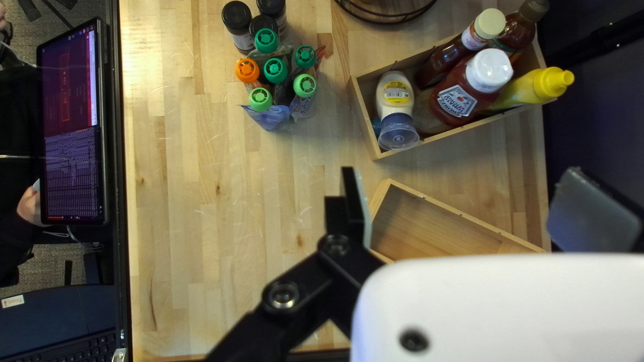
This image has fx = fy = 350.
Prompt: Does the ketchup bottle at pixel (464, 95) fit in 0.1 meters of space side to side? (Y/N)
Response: Y.

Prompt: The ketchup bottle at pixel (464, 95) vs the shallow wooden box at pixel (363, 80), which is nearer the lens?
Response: The ketchup bottle.

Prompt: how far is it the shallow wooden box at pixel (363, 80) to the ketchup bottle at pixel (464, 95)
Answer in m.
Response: Approx. 0.174 meters.

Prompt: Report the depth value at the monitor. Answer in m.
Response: Approx. 0.647 meters.

